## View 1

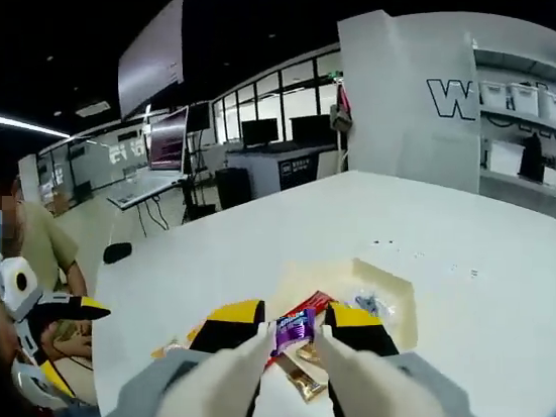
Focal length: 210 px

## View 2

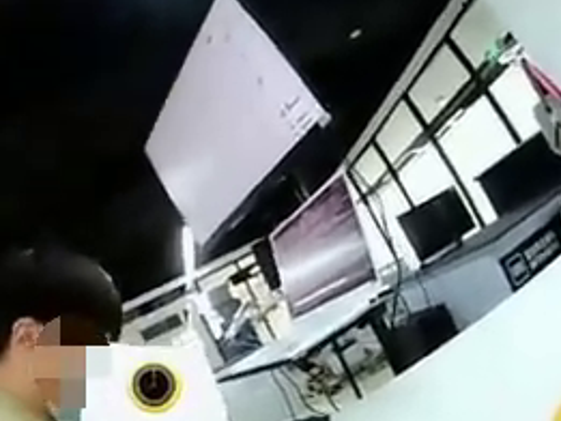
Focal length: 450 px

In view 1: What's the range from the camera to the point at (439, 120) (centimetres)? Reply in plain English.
Its depth is about 175.6 centimeters.
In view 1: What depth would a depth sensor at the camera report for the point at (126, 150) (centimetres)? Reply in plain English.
Somewhere near 441.9 centimeters.
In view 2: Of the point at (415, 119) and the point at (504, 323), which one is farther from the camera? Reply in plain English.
Looks like the point at (415, 119).
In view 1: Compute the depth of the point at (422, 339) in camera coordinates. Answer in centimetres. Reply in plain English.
Somewhere near 19.3 centimeters.
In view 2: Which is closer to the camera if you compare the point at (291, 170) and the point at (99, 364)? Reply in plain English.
The closer one is the point at (99, 364).
